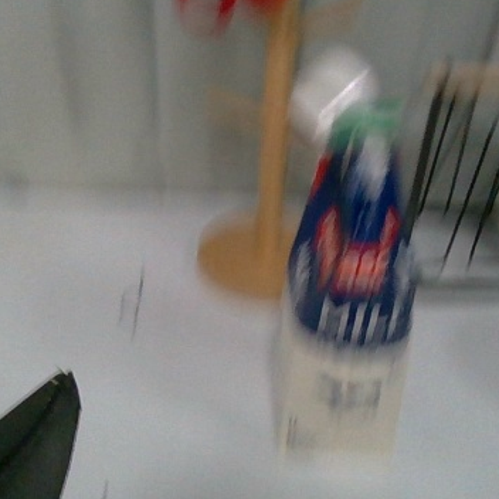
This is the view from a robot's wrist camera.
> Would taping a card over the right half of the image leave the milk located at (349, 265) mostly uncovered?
no
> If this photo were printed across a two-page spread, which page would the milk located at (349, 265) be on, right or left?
right
